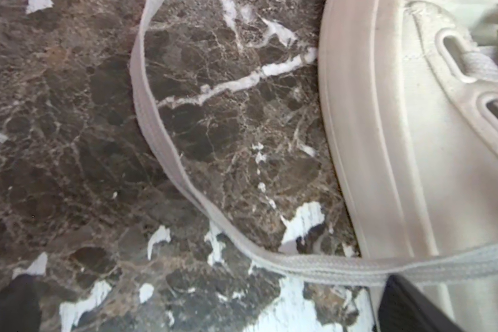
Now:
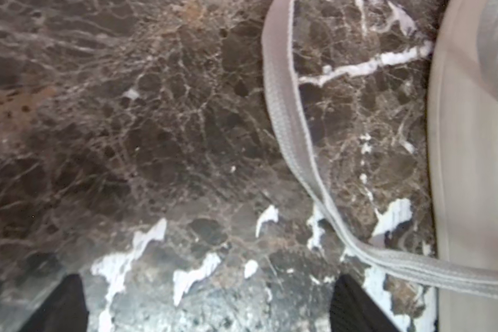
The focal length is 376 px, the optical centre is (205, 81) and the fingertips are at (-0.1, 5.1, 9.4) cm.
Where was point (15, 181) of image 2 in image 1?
out of view
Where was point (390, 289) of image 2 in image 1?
[312, 297]
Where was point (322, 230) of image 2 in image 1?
[222, 244]
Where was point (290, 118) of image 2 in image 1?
[159, 137]
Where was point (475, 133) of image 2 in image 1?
[359, 124]
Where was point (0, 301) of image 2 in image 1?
out of view
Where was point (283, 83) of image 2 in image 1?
[146, 107]
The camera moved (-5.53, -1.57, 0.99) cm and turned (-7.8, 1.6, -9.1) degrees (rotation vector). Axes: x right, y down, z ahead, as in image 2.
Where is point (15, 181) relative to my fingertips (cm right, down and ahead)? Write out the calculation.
Match in image 1: out of view, so can't triangulate
Depth by eye ~ 11.3 cm
Right of the camera ~ -5.7 cm
Down from the camera ~ 2.8 cm
From the fingertips = (right, down, depth) - fingertips = (-5.7, 2.8, 11.3) - (-0.1, 5.1, 9.4) = (-5.6, -2.3, 1.9) cm
Would the fingertips close on that exact spot? no
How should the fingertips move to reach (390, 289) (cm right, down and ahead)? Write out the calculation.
Match in image 1: (312, 297)
Lens distortion: small
Without the rotation = (312, 297) rotated by (7.8, -1.6, 9.1) degrees = (265, 245)
Shift in x = 265 - 390 = -125 px
Pixels from centre = 265 - 205 = 60 px
Depth = (focal length * move right - pixels from centre * move ahead) / shift = (376 * (-5.53) - 60 * 0.99) / (-125) = (-2079.28 - 59.4) / (-125) = -2138.68 / (-125) = 17.1 cm
Right of the camera ~ 8.4 cm
Down from the camera ~ 8.9 cm
From the fingertips = (right, down, depth) - fingertips = (8.4, 8.9, 17.1) - (-0.1, 5.1, 9.4) = (8.5, 3.8, 7.7) cm
Would the fingertips close on that exact spot? no
